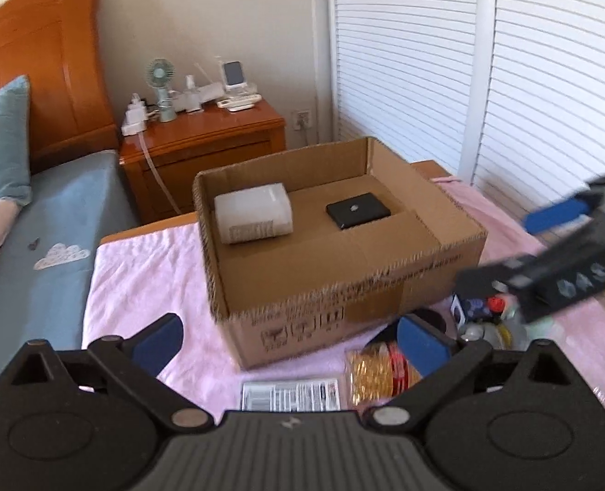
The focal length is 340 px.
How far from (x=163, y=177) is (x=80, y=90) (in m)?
0.405

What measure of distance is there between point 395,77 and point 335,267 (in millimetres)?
785

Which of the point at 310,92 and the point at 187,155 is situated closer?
the point at 187,155

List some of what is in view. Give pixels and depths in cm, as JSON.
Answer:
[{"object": "gold-and-red packet", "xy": [380, 371], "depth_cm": 23.7}, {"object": "pink cloth", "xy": [138, 277], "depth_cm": 37.3}, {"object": "wooden nightstand", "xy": [203, 144], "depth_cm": 86.3}, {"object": "white box", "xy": [254, 214], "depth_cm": 37.0}, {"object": "labelled white pack", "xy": [290, 395], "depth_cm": 25.4}, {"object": "flat black box", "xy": [358, 210], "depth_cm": 40.9}]

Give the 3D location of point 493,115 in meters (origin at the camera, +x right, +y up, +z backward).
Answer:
(0.388, 0.258, -0.577)

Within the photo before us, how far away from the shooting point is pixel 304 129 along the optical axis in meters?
1.387

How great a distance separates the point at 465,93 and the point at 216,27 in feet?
2.843

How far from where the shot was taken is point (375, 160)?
1.540 ft

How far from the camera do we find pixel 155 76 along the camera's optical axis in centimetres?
88.8

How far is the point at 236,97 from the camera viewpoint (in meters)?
1.016

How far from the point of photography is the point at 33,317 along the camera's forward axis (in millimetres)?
422

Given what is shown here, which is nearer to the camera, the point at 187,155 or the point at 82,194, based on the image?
the point at 82,194

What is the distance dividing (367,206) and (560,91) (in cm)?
40.9

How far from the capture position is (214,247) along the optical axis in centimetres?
37.5

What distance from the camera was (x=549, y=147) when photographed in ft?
1.551

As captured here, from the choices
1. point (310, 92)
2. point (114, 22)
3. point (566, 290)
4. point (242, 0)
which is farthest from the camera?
point (310, 92)

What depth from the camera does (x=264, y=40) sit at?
1099mm

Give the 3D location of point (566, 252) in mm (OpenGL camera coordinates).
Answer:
(109, -4, -109)
